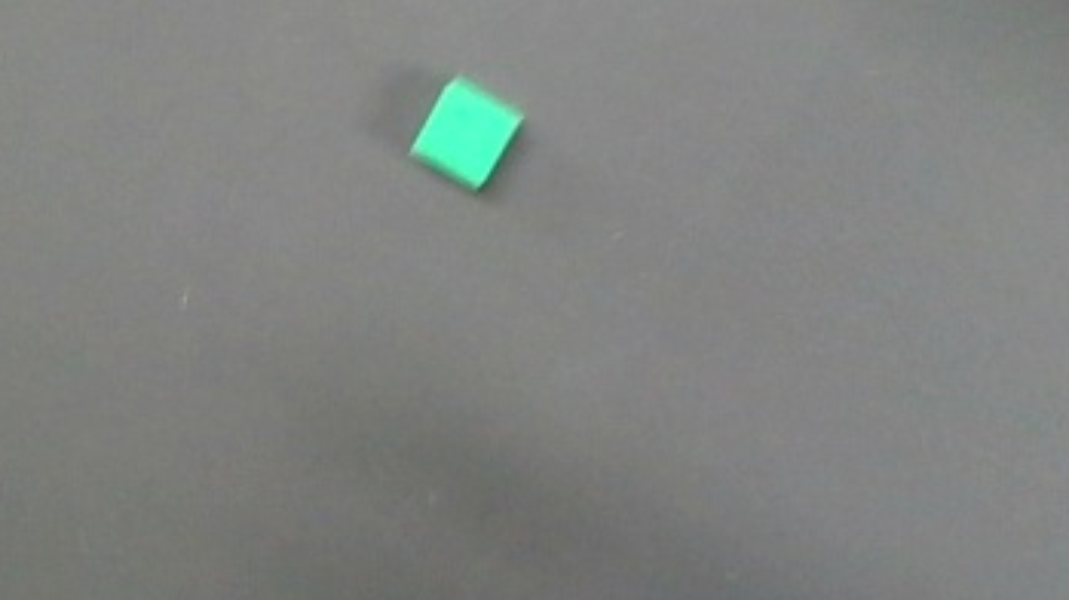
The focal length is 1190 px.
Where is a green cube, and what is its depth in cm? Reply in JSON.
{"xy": [464, 142], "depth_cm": 55.6}
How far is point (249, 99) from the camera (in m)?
0.563
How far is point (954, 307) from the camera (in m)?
0.572
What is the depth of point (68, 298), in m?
0.590
